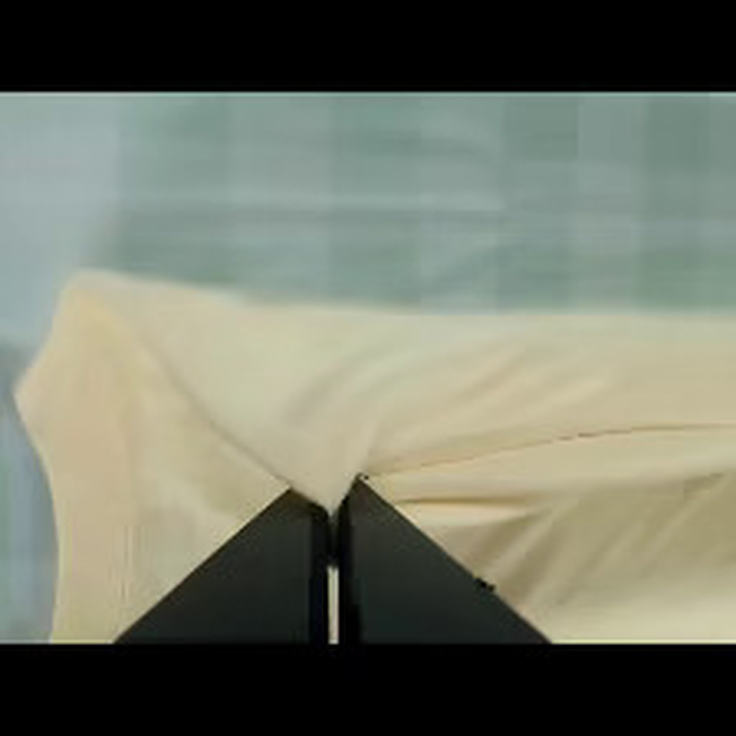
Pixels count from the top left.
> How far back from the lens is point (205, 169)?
0.266 m
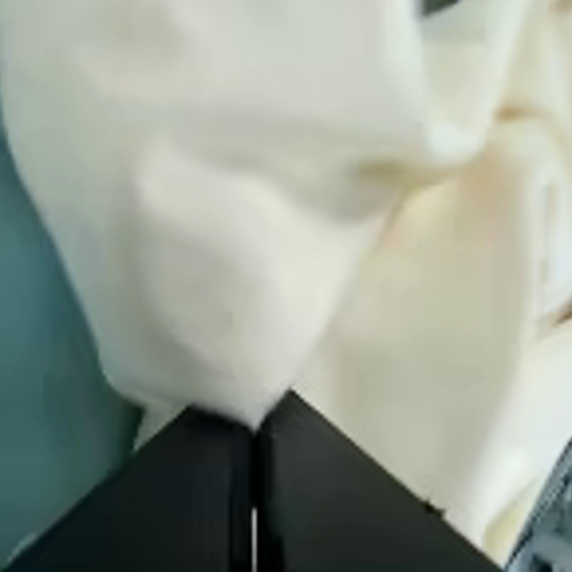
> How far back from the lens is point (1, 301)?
0.179 m
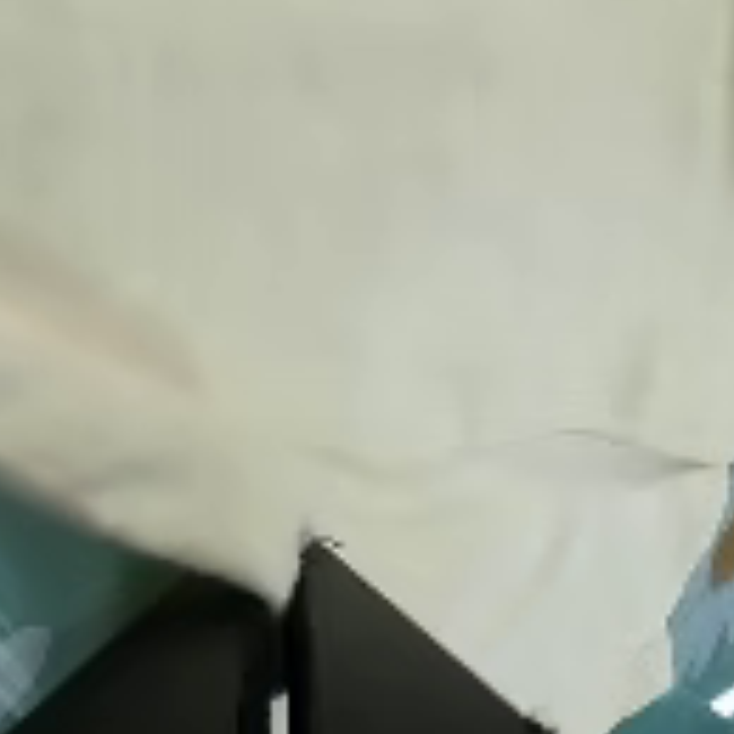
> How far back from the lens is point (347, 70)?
0.182 m
